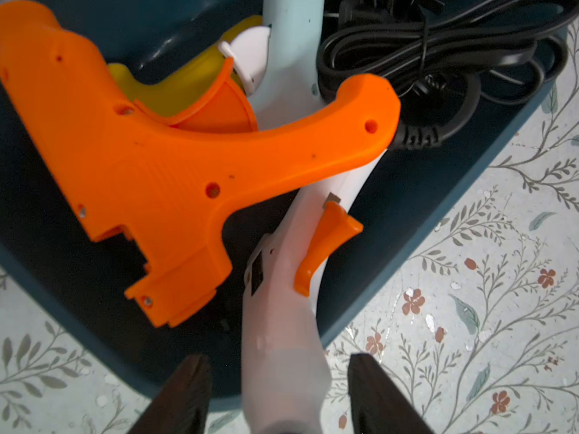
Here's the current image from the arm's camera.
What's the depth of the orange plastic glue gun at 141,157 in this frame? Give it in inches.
That's 4 in.
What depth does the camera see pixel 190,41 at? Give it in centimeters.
16 cm or so.
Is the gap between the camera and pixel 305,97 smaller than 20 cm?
yes
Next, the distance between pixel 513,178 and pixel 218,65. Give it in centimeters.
My estimate is 20 cm.
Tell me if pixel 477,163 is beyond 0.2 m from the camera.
no
